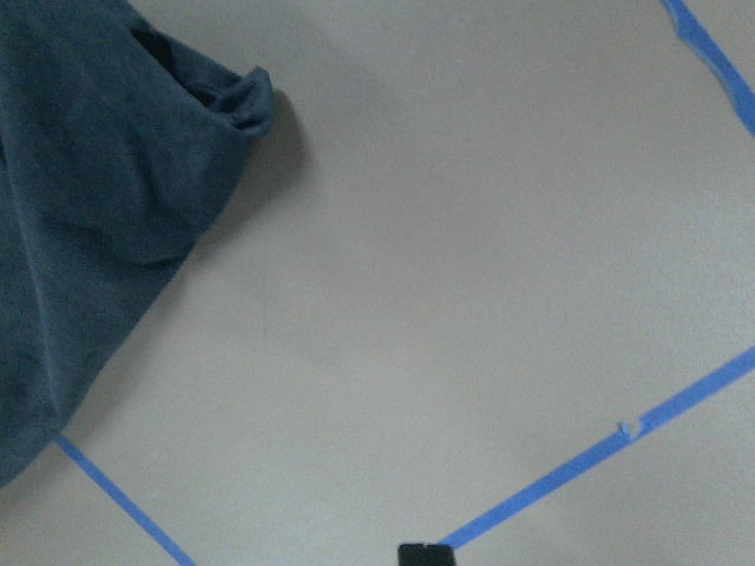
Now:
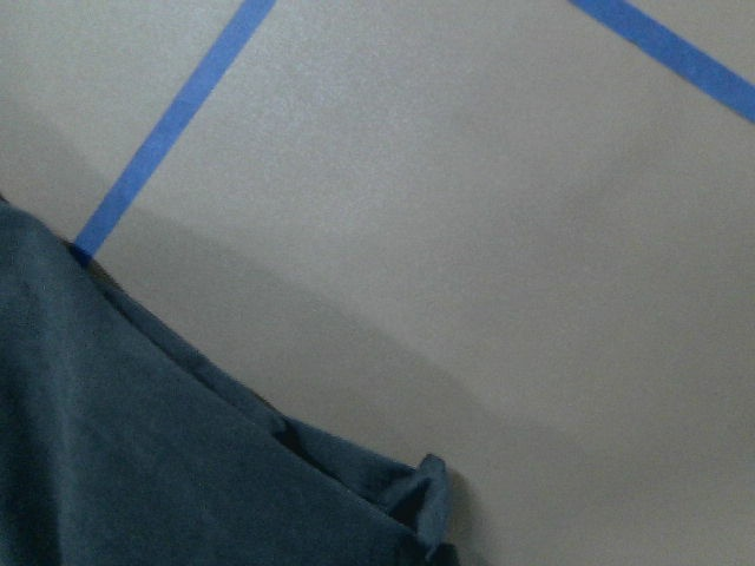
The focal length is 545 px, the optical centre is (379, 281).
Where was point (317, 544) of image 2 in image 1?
[177, 121]
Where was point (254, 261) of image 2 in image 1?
out of view
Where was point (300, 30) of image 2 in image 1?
out of view
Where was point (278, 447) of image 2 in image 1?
[154, 52]
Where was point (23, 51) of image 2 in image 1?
out of view
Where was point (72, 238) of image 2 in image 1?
out of view
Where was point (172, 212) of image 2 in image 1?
out of view
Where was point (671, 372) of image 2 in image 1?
[430, 31]
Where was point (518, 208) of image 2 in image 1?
out of view
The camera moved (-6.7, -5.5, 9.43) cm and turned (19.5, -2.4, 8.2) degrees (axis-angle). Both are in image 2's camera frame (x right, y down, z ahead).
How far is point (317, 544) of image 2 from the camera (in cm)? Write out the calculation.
Same point in image 1: (177, 121)
Lens distortion: small
Corrected for the turn = (177, 121) rotated by (-19.5, 2.4, -8.2) degrees = (202, 338)
Shift in y = 338 − 544 = -206 px
Pixels from centre = 338 − 281 = 57 px
Depth = (focal length × move down − pixels from centre × move ahead) ÷ shift = (545 × (-5.5) − 57 × 9.43) ÷ (-206) = (-2997.5 − 537.51) ÷ (-206) = -3535.01 ÷ (-206) = 17.2 cm
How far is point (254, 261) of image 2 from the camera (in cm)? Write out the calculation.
Same point in image 1: out of view, so can't triangulate
Estimated depth ≈ 19.4 cm
